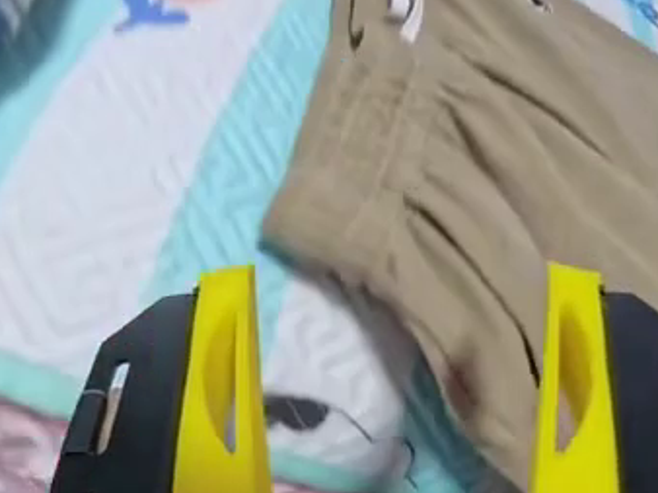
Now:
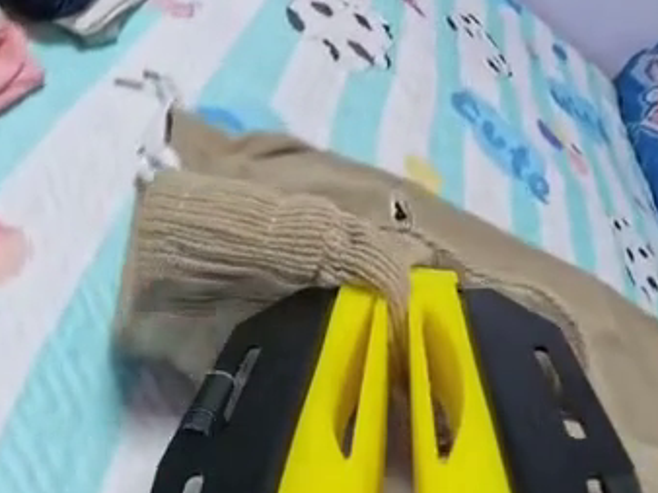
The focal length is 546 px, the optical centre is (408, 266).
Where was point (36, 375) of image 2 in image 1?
[247, 73]
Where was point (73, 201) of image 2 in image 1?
out of view
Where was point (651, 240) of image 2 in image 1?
out of view
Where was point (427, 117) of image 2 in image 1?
out of view
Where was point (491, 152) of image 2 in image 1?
out of view
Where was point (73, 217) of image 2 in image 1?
out of view
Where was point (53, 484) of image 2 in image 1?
[272, 162]
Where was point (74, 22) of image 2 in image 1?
out of view
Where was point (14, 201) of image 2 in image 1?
out of view
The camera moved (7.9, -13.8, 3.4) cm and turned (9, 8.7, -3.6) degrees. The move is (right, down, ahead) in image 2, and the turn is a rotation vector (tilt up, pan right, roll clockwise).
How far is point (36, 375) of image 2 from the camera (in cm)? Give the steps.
Match in image 1: (247, 73)
Lens distortion: too large to triangulate
Depth ≈ 27.3 cm
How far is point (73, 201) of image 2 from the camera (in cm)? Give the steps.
Match in image 1: out of view, so can't triangulate
Depth ≈ 34.4 cm
